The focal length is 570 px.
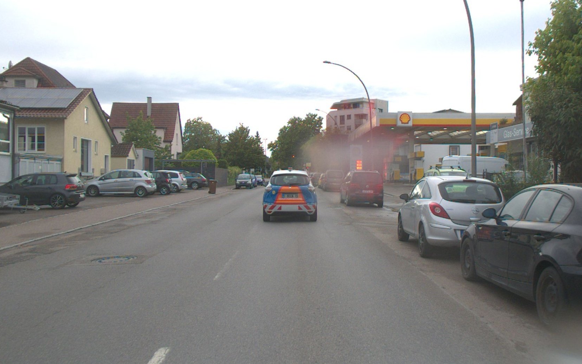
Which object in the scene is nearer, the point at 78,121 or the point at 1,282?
the point at 1,282

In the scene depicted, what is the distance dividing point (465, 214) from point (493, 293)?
286cm

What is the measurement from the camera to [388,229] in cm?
1528

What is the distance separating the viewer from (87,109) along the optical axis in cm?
3732

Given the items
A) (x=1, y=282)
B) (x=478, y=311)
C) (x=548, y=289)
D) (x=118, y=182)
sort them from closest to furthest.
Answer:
1. (x=548, y=289)
2. (x=478, y=311)
3. (x=1, y=282)
4. (x=118, y=182)

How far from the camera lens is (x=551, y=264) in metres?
5.82

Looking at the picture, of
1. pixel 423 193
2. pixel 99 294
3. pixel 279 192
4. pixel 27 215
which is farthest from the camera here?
pixel 27 215

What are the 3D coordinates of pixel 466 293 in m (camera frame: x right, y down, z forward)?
(2.21, 1.34, 7.10)

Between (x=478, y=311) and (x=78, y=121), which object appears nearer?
(x=478, y=311)

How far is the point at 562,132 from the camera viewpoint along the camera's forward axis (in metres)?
12.4

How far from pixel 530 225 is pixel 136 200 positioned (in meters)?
27.2

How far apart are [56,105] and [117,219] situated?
1676 cm

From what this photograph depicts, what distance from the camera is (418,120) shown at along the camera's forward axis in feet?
152

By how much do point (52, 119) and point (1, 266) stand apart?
2537 cm

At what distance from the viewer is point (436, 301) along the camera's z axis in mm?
6613

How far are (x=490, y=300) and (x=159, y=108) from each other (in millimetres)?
75126

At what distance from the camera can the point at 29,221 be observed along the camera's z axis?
18.0 m

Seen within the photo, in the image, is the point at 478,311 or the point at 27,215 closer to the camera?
the point at 478,311

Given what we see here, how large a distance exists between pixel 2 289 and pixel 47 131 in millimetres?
27684

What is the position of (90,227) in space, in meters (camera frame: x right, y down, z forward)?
(-5.98, 1.29, 17.13)

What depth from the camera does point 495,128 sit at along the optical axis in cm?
4200

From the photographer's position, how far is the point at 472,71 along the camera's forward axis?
19.3 m

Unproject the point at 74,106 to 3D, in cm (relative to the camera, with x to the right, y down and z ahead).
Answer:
(-1301, -430, 3427)
